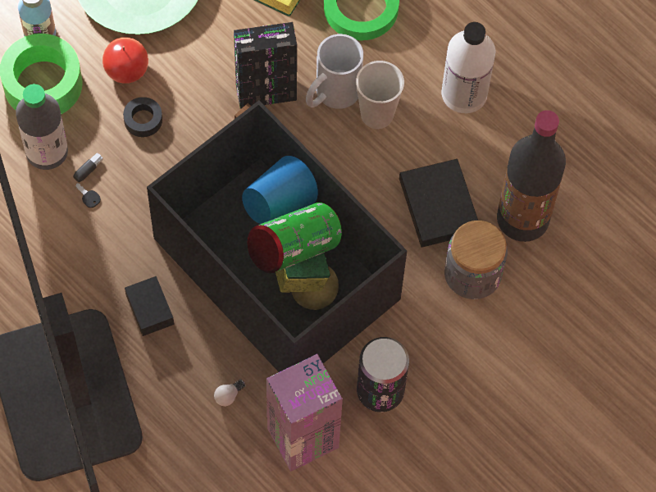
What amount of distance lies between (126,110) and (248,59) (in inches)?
8.60

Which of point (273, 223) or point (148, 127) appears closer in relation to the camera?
point (273, 223)

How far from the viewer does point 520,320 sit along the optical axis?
9.609 ft

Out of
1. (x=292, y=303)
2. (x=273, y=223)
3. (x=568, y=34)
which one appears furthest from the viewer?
(x=568, y=34)

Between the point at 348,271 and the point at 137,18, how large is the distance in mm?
510

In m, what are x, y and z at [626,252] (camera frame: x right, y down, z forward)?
(0.423, 0.009, 2.974)

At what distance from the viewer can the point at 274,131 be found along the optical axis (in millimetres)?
2888

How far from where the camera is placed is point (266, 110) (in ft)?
9.396

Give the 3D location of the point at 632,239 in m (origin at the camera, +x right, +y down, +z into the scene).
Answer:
(0.434, -0.010, 2.983)

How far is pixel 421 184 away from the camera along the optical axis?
2986 mm

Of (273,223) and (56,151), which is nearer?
(273,223)

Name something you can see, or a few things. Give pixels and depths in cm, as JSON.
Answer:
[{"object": "box", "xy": [266, 64], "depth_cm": 294.7}, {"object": "monitor", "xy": [41, 390], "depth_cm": 286.2}]

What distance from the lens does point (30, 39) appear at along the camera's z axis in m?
3.040

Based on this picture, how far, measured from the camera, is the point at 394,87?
3.011 metres

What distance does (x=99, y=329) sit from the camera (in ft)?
9.515

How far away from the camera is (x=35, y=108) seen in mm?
2874

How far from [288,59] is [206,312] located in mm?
373

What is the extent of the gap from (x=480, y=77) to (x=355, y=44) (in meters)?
0.185
